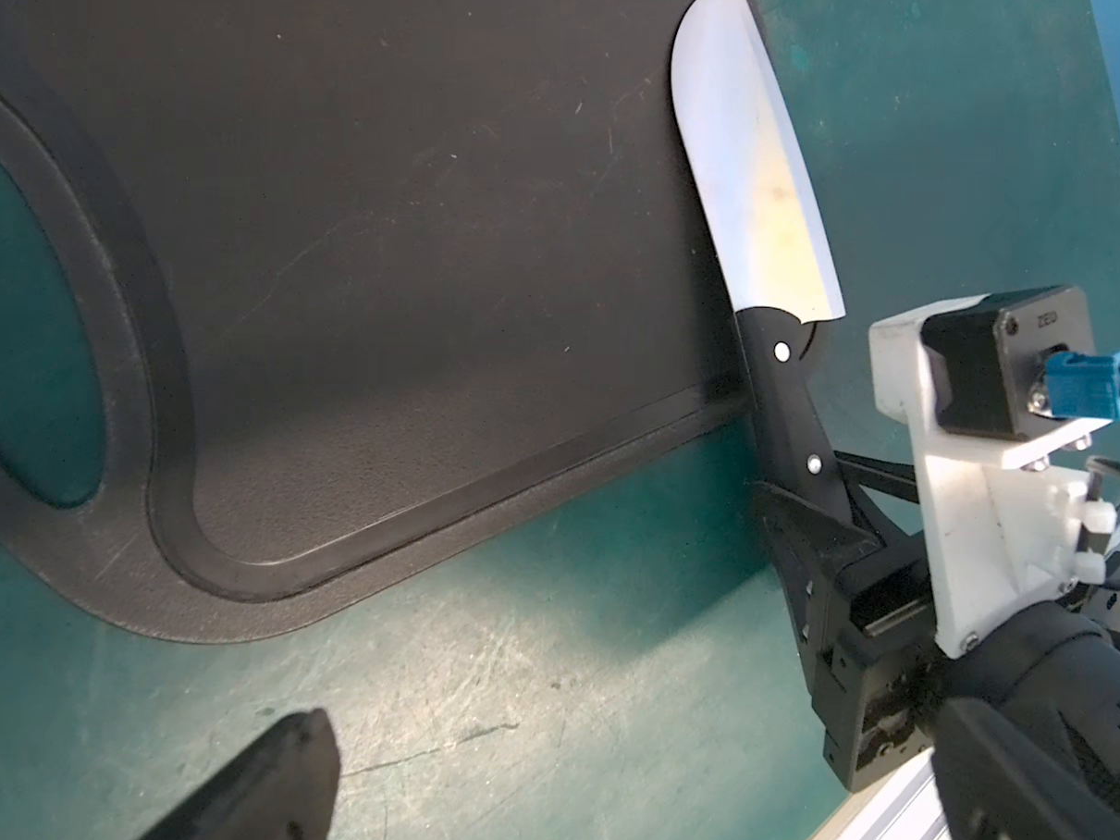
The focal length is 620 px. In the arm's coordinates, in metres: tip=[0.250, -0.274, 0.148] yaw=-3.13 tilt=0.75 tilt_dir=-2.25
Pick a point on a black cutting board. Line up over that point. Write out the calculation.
Black cutting board: pixel (385, 223)
Where the gripper would land: (438, 542)
Error right in the picture ≈ -0.020 m
Error up in the picture ≈ 0.099 m
Picture right, in the arm's axes = (cos(yaw), sin(yaw)) = (cos(-3.13), sin(-3.13)) = (-1.000, -0.012)
Picture up, in the arm's axes = (-sin(yaw), cos(yaw)) = (0.012, -1.000)
Move = error right × picture right + error up × picture up = -0.020 × (-1.000, -0.012) + 0.099 × (0.012, -1.000) = (0.021, -0.099) m
New position = tip + move = (0.250, -0.274) + (0.021, -0.099) = (0.271, -0.373) m
Length of the move = √(0.021² + (-0.099)²) = 0.101 m
Already lined up (within 0.02 m)? 0.101 ≥ 0.02, so no
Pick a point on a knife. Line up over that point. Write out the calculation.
Knife: pixel (755, 166)
Where the gripper would land: (438, 542)
Error right in the picture ≈ 0.132 m
Error up in the picture ≈ 0.140 m
Picture right, in the arm's axes = (cos(yaw), sin(yaw)) = (cos(-3.13), sin(-3.13)) = (-1.000, -0.012)
Picture up, in the arm's axes = (-sin(yaw), cos(yaw)) = (0.012, -1.000)
Move = error right × picture right + error up × picture up = 0.132 × (-1.000, -0.012) + 0.140 × (0.012, -1.000) = (-0.130, -0.142) m
New position = tip + move = (0.250, -0.274) + (-0.130, -0.142) = (0.120, -0.416) m
Length of the move = √((-0.130)² + (-0.142)²) = 0.193 m
Already lined up (within 0.02 m)? 0.193 ≥ 0.02, so no
